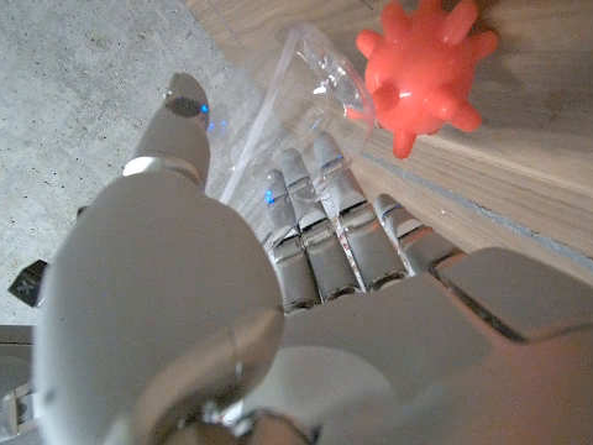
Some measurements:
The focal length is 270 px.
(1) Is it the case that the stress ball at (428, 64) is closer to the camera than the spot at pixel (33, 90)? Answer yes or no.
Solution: yes
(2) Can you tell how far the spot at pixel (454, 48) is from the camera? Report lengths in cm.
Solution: 11.7 cm
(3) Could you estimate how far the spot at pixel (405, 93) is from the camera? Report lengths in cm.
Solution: 12.5 cm
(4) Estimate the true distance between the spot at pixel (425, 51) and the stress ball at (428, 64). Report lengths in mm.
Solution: 5 mm
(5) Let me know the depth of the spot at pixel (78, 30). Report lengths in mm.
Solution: 562 mm
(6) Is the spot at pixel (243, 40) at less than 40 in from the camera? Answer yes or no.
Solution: yes
